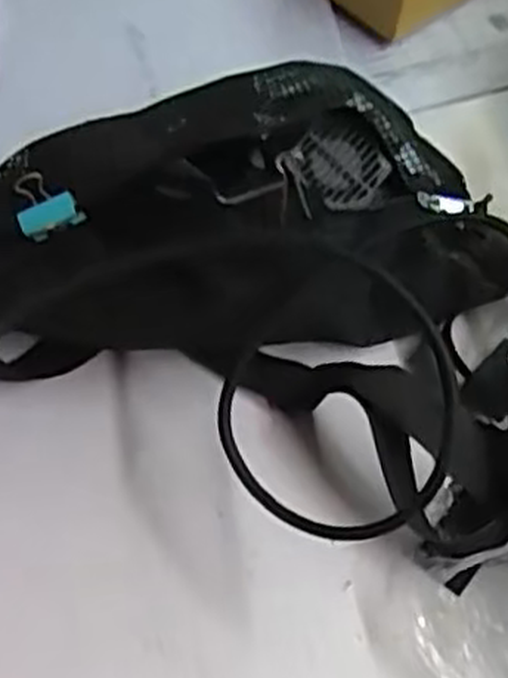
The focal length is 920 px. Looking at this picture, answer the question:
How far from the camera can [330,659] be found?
37.9 centimetres

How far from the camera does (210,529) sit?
40.5cm

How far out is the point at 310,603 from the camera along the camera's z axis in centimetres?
38.9

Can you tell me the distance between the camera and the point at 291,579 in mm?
393

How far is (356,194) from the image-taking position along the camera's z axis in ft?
1.412

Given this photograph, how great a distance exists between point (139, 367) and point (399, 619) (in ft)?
0.542

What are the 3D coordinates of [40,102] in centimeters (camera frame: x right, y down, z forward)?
(-15.5, -17.1, 66.4)

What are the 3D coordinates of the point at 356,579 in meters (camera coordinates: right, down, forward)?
(0.044, 0.103, 0.395)

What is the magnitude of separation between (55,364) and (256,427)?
0.336 feet

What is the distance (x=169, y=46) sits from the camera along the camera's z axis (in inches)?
25.01

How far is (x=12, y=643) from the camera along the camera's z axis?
0.379 metres

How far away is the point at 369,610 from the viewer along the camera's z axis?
0.388 meters

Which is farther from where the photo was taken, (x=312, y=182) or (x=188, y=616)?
(x=312, y=182)

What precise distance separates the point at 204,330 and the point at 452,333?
4.96 inches

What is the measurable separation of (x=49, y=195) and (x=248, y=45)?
28.0 cm

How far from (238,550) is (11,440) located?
0.387ft

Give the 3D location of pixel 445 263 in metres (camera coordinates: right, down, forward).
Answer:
(0.089, -0.035, 0.433)

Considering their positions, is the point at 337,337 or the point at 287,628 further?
the point at 337,337

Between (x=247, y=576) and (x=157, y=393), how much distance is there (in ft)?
0.319

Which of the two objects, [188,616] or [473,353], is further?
[473,353]

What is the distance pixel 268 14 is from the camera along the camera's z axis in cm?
60.7
